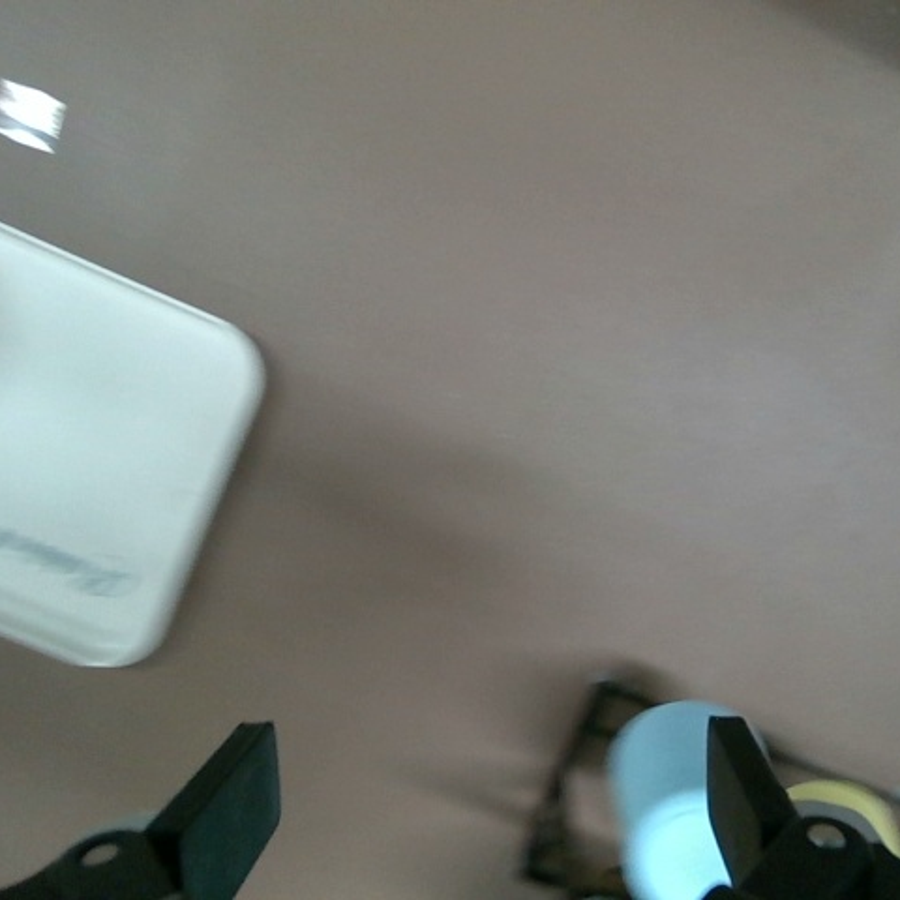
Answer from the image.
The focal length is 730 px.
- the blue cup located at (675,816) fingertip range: 16.0cm.
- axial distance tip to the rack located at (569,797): 27.0cm.
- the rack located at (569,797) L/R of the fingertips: Right.
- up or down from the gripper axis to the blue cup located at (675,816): Down.
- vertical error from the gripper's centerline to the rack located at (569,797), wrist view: Down 17.2cm.
